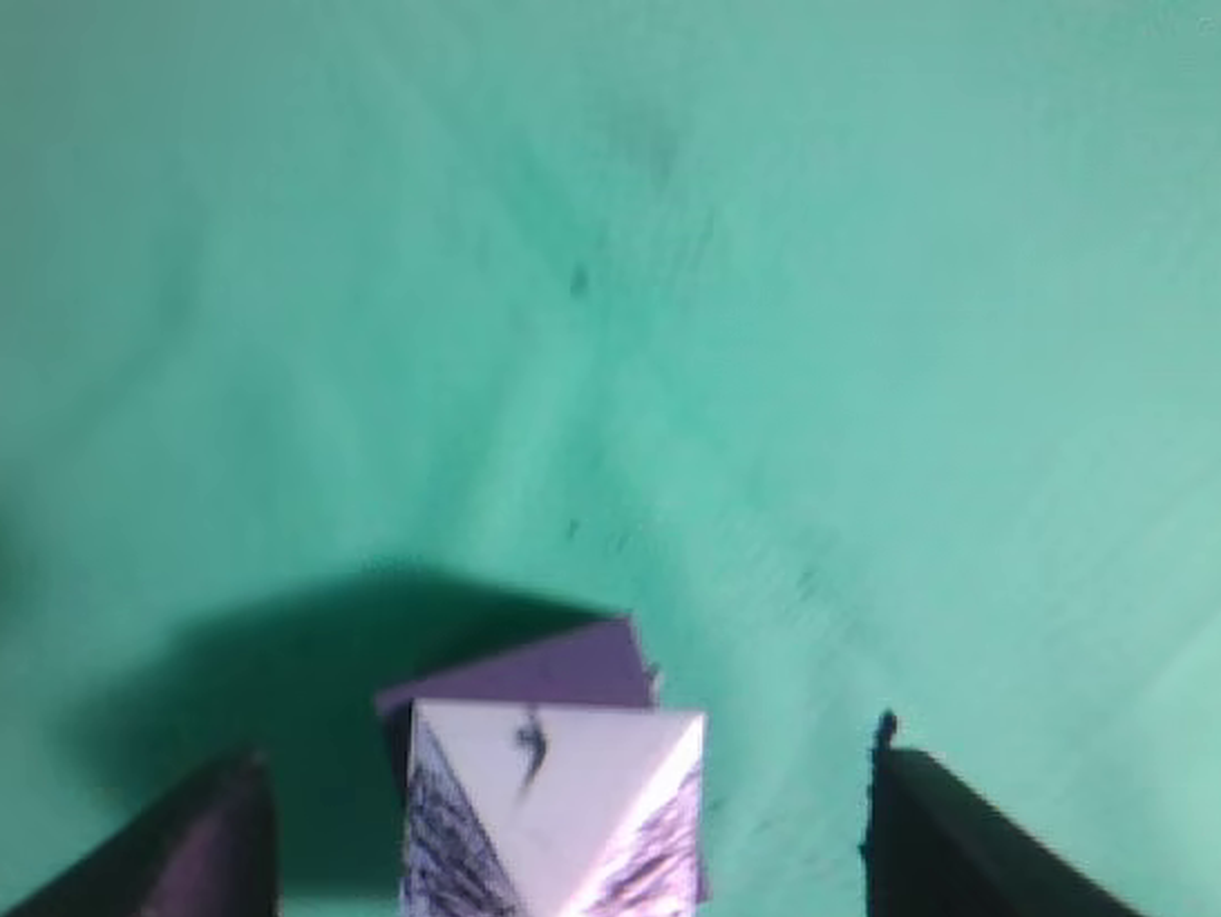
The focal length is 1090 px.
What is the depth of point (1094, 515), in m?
0.340
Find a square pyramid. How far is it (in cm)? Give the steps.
Position in the image: (553, 815)
Opposite edges: (406, 851), (697, 863)
Span in pixels = √((697 − 406)² + (863 − 851)²) = 291 px
Real span ≈ 6.1 cm
Distance = focal length × real span / span in pixels = 1090 × 6.1 / 291 = 22.8 cm
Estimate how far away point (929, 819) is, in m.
0.099
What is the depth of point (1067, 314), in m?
0.345
